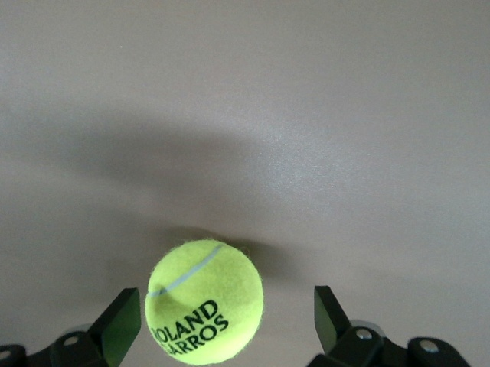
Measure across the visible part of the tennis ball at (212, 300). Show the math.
True size: about 6.3 cm
Endpoints: (145, 310), (263, 293)
Apparent size = sqrt((263 - 145)^2 + (310 - 293)^2) = 119 px
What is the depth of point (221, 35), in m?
0.189
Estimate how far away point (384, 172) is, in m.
0.204
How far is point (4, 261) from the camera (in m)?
0.191
